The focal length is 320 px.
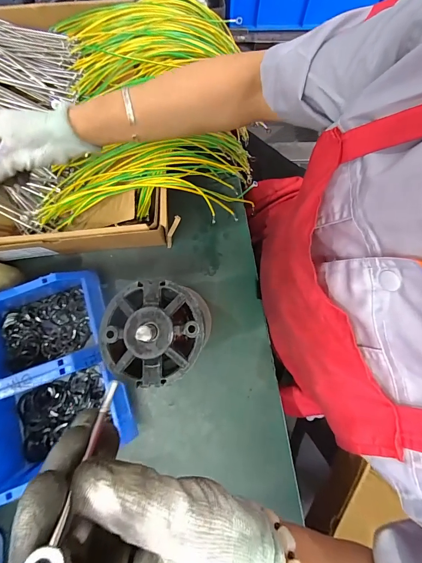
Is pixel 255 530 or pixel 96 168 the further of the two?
pixel 96 168

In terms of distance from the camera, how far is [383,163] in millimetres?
203

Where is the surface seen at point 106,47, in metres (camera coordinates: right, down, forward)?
(-0.153, -0.342, 0.403)

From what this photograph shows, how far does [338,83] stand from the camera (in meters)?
0.239

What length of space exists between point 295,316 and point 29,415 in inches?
14.26

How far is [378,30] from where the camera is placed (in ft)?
0.672

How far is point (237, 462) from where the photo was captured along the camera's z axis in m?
0.445

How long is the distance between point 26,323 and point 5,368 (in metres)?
0.058

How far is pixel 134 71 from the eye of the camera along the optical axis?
0.392 meters

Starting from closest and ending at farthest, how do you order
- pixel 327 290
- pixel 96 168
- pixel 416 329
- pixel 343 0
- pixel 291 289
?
pixel 416 329
pixel 327 290
pixel 291 289
pixel 96 168
pixel 343 0

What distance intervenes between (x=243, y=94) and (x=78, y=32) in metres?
0.318

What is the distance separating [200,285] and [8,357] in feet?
0.885

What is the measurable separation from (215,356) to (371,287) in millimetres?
266

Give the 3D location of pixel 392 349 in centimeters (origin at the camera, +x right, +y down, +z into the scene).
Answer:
(12.1, 4.1, 22.2)

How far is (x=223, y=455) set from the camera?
0.448 m

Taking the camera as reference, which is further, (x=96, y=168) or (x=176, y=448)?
(x=176, y=448)

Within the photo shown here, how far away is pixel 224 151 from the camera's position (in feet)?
1.449

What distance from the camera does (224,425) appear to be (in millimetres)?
454

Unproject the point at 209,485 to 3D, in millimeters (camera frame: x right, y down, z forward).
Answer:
(0, 102, 191)

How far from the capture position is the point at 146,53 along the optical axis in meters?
0.386

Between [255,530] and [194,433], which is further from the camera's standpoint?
[194,433]

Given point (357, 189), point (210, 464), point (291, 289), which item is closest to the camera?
point (357, 189)

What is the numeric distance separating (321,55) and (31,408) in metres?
0.521
